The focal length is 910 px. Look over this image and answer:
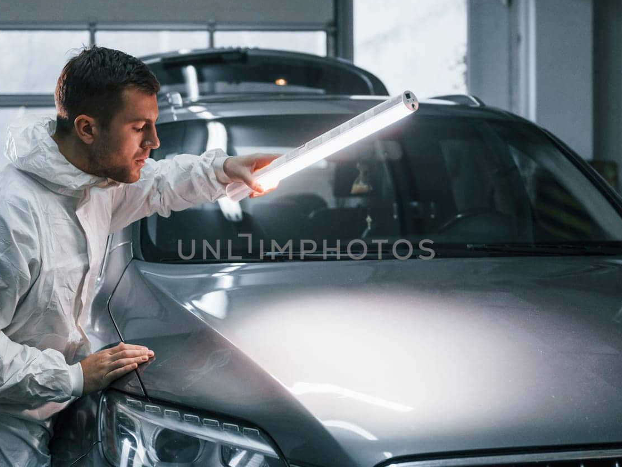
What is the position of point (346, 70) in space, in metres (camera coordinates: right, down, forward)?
(0.19, -0.88, 4.96)

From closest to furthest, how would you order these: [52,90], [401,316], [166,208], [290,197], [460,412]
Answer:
[460,412], [401,316], [166,208], [290,197], [52,90]

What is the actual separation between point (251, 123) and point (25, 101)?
6.01 meters

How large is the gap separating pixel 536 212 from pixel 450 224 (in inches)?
11.9

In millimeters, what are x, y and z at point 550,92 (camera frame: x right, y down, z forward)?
(2352, -1377, 8953)

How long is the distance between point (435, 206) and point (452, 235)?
0.34 meters

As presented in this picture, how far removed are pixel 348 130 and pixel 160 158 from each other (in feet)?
3.09

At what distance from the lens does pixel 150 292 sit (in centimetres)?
209

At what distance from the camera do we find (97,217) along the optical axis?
81.9 inches

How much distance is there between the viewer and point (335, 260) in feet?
7.59

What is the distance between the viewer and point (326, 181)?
4.55m

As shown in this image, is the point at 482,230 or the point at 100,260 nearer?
the point at 100,260

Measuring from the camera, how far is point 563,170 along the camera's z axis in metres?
2.85

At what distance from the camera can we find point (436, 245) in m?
2.51

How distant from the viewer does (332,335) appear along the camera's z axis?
178 cm

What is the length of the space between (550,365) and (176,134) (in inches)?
56.7

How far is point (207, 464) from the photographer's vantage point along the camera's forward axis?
1592 mm

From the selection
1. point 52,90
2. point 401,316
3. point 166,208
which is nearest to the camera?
point 401,316

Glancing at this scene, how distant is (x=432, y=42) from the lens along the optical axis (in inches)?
350

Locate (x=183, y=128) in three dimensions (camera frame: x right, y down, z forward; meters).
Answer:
(-0.38, -0.32, 2.73)

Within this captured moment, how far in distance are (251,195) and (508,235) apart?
94 centimetres

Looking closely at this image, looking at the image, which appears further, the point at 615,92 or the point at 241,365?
the point at 615,92

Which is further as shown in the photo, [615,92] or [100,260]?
[615,92]
